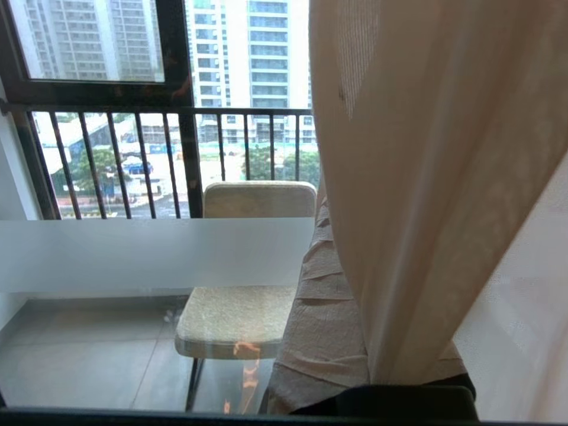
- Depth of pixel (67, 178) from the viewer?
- about 1.78 m
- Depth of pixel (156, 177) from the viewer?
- about 1.78 m
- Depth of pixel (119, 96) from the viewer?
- about 1.64 m
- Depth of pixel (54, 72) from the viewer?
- about 1.61 m
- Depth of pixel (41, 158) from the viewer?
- about 1.74 m
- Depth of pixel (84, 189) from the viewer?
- about 1.80 m
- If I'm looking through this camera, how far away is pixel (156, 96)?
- about 1.64 m
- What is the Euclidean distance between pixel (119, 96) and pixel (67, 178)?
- about 0.45 m
